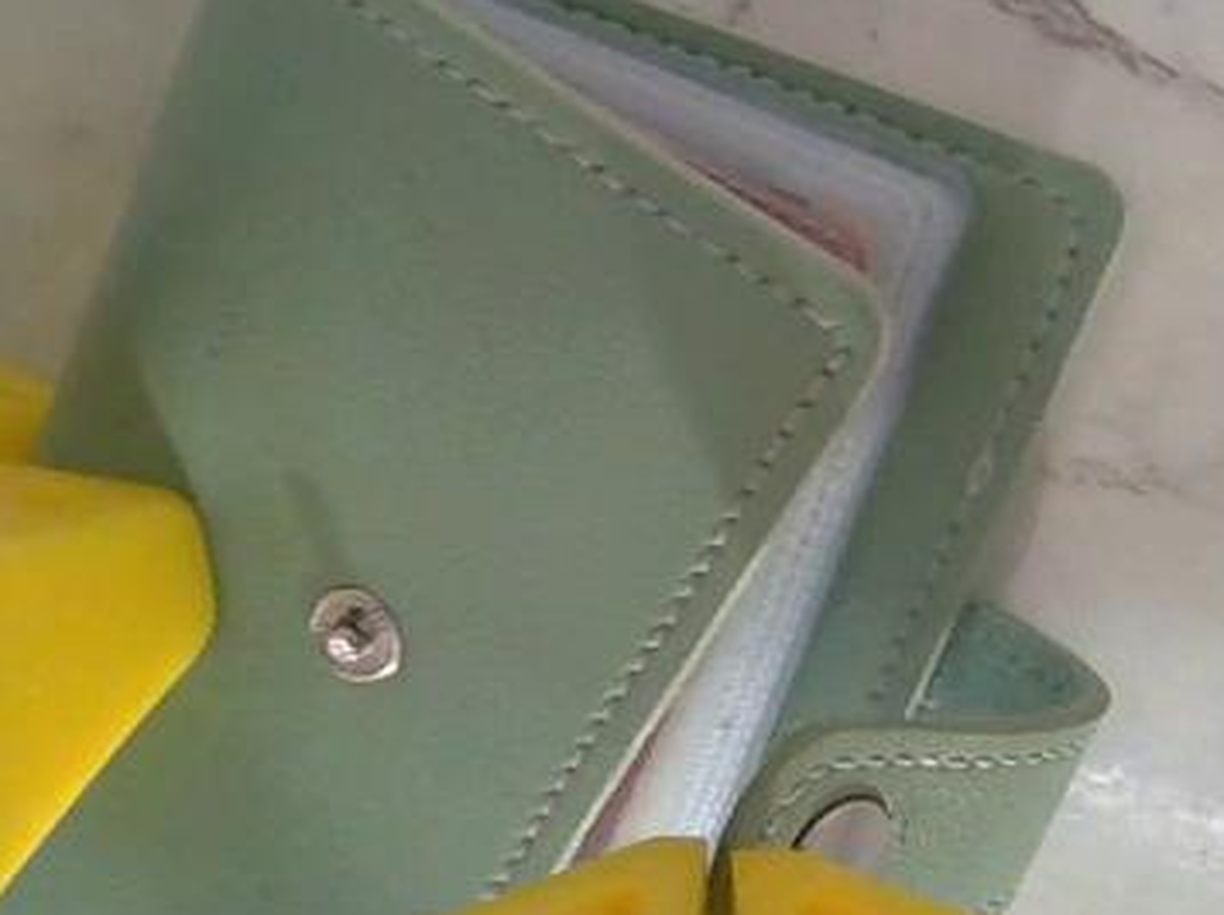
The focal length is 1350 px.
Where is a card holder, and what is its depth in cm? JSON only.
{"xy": [474, 364], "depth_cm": 10.2}
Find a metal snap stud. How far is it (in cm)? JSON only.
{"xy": [358, 635], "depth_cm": 11.0}
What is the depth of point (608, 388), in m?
0.098
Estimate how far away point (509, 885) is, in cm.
11.1
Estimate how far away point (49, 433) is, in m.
0.123
